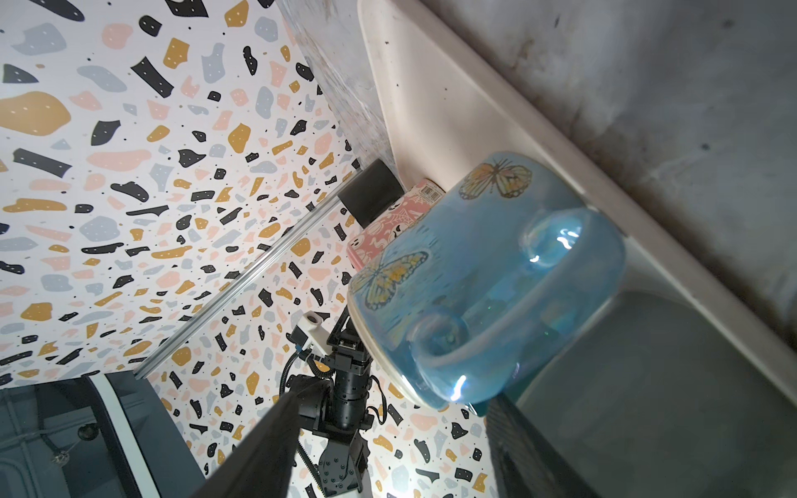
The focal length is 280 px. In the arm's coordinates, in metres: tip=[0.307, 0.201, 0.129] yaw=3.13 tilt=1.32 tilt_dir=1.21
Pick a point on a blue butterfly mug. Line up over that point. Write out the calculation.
Blue butterfly mug: pixel (482, 291)
Where the gripper would land: (629, 212)
Offset right in the image ≈ -0.004 m
Offset up in the image ≈ -0.015 m
Image right, in the arm's axes = (cos(yaw), sin(yaw)) = (cos(3.13), sin(3.13)) = (-1.000, 0.012)
Image up, in the arm's axes = (-sin(yaw), cos(yaw)) = (-0.012, -1.000)
Move = offset right × image right + offset up × image up = -0.004 × (-1.000, 0.012) + (-0.015) × (-0.012, -1.000) = (0.004, 0.015) m
Goal = tip + move = (0.307, 0.201) + (0.004, 0.015) = (0.311, 0.216) m
Distance to move = √(0.004² + 0.015²) = 0.016 m
Lined up to begin with (within 0.02 m)? 0.016 < 0.02, so yes
